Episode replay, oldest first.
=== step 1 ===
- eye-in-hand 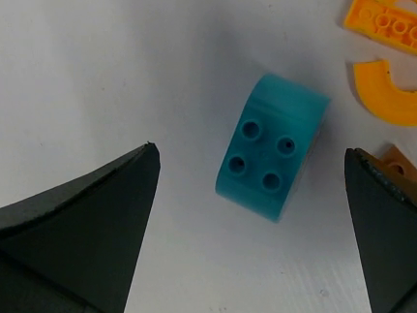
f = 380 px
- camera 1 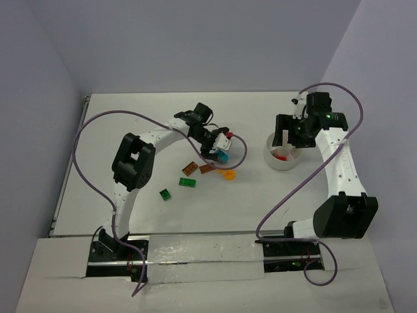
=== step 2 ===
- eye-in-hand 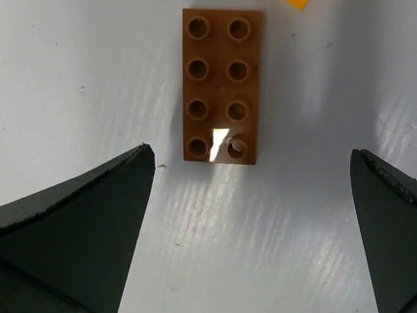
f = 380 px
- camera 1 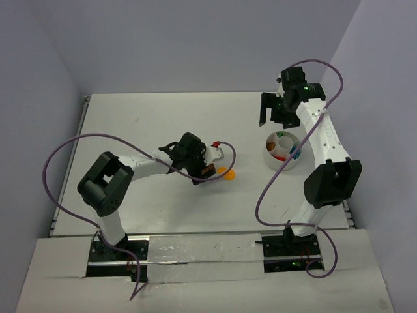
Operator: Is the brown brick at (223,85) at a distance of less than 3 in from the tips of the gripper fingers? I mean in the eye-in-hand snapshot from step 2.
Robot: Yep.
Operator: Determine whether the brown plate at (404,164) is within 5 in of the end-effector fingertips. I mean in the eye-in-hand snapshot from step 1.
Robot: Yep.
